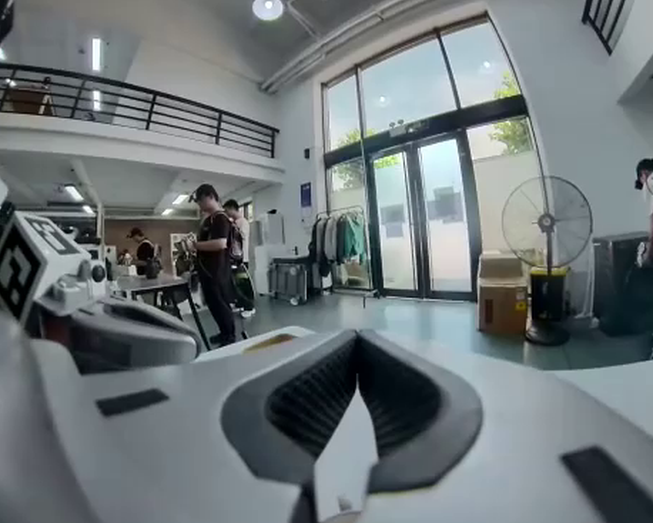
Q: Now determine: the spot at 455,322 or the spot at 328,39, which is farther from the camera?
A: spot at 328,39
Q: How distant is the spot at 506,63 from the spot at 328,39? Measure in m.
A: 3.21
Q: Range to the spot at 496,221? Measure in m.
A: 2.33
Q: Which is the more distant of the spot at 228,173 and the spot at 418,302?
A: spot at 228,173
